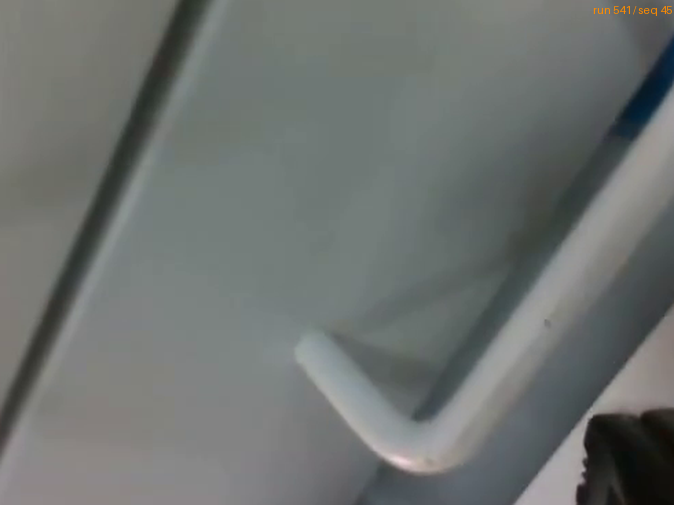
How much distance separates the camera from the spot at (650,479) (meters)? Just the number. 0.099
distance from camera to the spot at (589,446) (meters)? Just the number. 0.119
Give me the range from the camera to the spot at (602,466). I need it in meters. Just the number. 0.111
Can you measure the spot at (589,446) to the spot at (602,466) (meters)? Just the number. 0.007
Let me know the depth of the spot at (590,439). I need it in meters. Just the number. 0.118
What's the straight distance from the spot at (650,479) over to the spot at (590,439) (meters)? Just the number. 0.019
